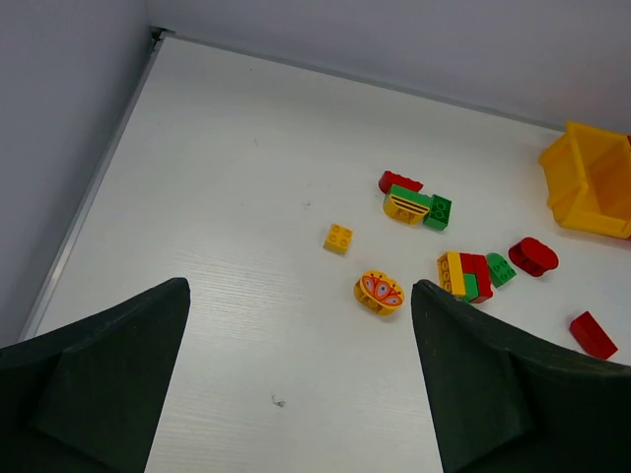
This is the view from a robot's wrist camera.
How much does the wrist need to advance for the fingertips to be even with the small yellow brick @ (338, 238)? 0.258m
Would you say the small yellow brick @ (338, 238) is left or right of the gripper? right
